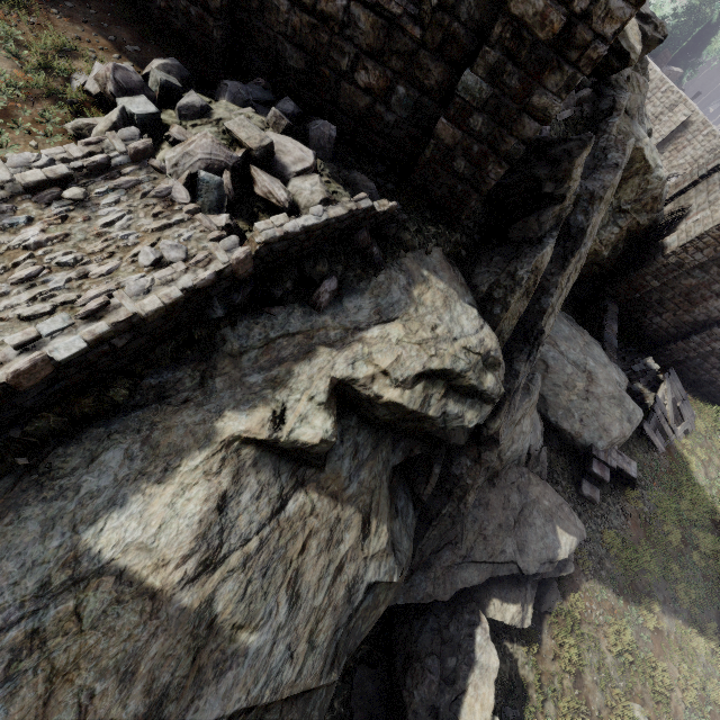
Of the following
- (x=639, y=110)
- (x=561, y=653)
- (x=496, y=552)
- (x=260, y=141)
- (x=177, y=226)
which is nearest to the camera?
(x=177, y=226)

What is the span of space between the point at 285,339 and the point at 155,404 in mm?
1692

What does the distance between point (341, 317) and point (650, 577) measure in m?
16.0

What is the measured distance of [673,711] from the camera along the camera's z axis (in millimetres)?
11344

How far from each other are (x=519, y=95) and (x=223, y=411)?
572 centimetres

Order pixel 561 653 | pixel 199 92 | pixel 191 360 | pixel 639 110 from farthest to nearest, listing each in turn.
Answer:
pixel 639 110 → pixel 561 653 → pixel 199 92 → pixel 191 360

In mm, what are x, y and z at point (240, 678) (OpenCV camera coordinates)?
(-1185, 3154, 3561)

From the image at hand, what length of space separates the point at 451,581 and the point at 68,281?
30.5ft

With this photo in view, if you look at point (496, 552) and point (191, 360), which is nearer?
point (191, 360)

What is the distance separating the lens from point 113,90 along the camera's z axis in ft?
15.1

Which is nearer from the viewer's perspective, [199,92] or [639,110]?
[199,92]

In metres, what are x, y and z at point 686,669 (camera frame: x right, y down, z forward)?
(10.93, 10.36, 12.04)

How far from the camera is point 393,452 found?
20.5 ft

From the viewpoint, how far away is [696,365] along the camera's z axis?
20.6 metres

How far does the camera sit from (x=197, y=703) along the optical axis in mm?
3260

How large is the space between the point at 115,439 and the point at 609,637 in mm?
15323

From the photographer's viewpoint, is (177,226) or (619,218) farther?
(619,218)

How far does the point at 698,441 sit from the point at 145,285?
25.7 meters

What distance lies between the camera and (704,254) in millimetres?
16031

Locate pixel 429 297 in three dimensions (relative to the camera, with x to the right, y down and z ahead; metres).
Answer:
(1.17, -1.06, 6.10)

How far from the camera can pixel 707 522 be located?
16.1 m

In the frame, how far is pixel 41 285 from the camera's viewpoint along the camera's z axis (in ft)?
10.7

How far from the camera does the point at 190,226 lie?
4074 millimetres
